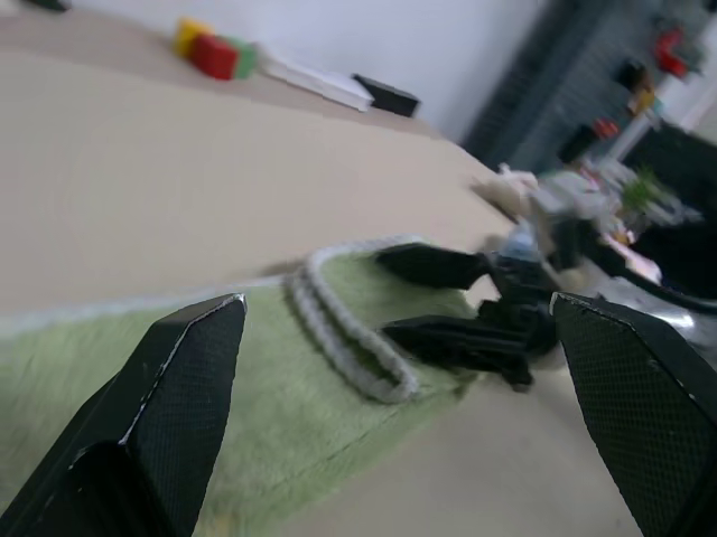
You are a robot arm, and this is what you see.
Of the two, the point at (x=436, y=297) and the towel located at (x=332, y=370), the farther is the point at (x=436, y=297).
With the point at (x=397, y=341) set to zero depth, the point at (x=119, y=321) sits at -2.1 inches.
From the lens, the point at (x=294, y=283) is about 10.1 inches away.
